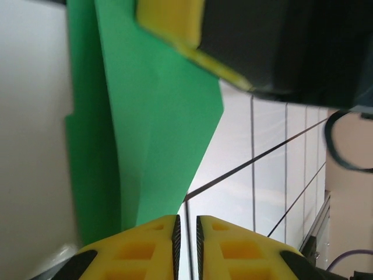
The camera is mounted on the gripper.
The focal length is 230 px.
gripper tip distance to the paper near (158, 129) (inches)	2.1
